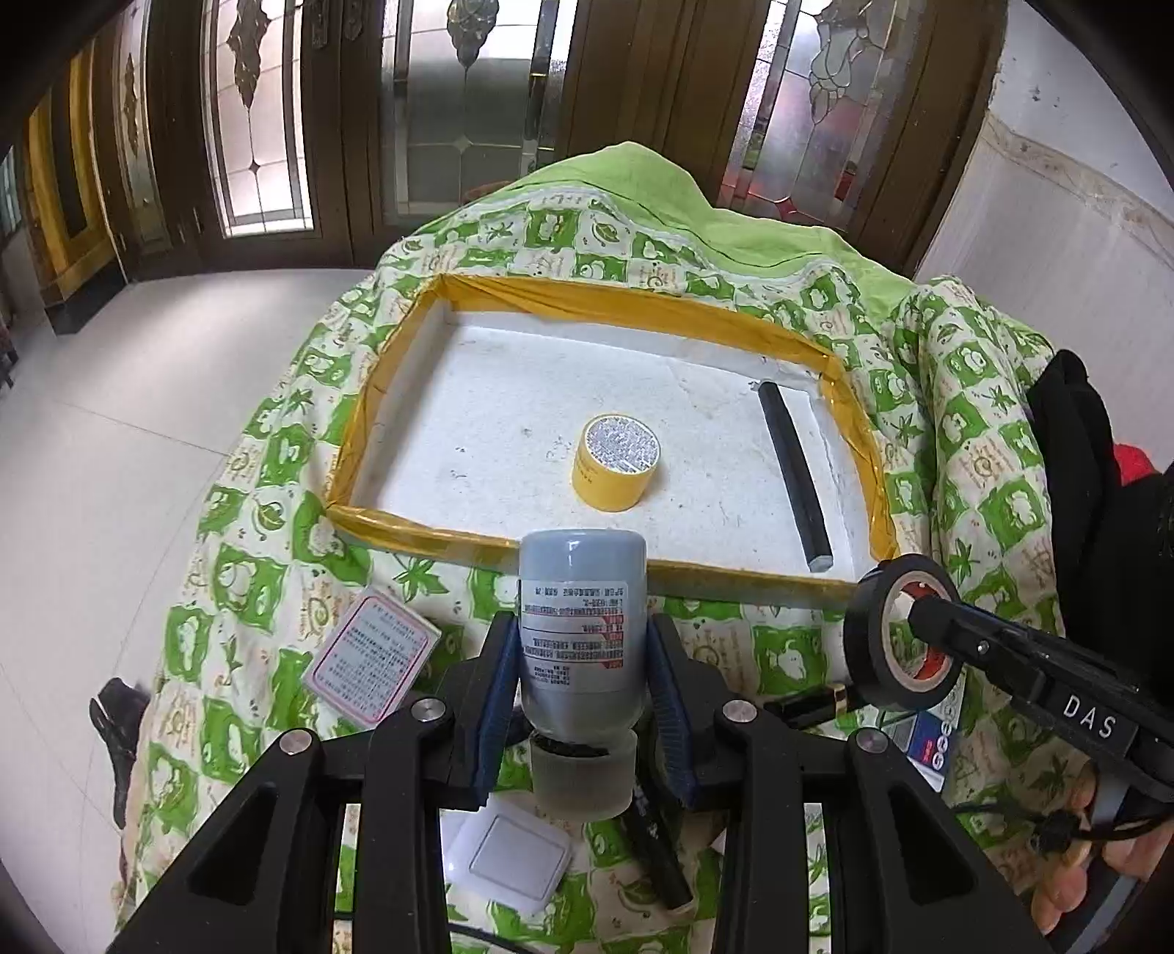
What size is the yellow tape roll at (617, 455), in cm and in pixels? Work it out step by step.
Actual span: about 5.0 cm
Edge pixels: (604, 510), (628, 415)
Apparent span = sqrt((628 - 604)^2 + (510 - 415)^2) = 98 px
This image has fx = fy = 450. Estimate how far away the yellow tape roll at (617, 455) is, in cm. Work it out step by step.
Depth = focal length * actual span / apparent span = 450 * 5.0 / 98 = 23.0 cm
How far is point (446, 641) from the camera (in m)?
0.186
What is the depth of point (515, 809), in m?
0.136
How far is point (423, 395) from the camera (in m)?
0.259
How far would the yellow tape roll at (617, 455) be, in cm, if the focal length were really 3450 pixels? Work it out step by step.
Depth = focal length * actual span / apparent span = 3450 * 5.0 / 98 = 176.0 cm
